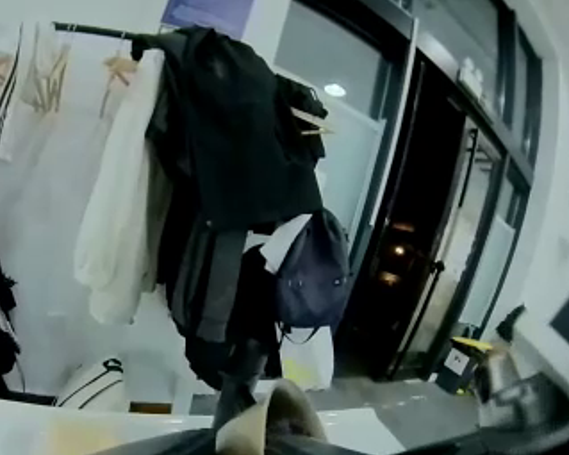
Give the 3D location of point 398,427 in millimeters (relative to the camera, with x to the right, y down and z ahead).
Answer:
(917, 1390, 1601)

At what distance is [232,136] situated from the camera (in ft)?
1.997

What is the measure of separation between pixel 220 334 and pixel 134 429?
1.421 ft

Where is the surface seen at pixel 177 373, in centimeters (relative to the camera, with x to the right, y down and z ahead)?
(-47.0, 64.4, 101.2)

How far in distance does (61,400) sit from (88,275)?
57.2 centimetres

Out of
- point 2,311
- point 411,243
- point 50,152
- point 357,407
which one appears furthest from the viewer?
point 411,243

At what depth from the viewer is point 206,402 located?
1.100 meters

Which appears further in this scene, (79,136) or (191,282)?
(79,136)

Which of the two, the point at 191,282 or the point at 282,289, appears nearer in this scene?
the point at 191,282

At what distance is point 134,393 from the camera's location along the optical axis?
91.9 cm

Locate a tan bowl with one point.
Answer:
[261, 438]

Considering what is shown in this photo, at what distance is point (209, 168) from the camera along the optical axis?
0.577m

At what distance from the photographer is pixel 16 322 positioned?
66.9 centimetres

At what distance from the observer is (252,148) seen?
24.62 inches

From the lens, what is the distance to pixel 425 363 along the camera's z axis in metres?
2.403

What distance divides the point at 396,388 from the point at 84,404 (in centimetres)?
244.4

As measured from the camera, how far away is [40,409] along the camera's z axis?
0.205 meters

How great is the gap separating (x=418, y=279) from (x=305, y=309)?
5.871 feet
